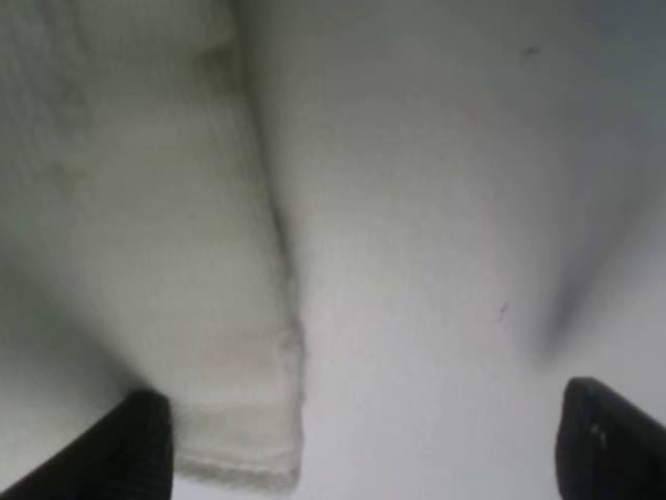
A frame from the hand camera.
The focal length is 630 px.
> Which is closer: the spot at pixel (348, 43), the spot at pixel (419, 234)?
The spot at pixel (348, 43)
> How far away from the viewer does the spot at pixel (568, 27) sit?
About 9.0cm
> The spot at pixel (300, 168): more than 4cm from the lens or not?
Yes
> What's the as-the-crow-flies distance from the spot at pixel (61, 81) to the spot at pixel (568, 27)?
About 7.0cm
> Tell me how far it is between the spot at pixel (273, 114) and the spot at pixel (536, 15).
About 3.9cm
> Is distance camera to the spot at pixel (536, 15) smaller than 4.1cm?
No
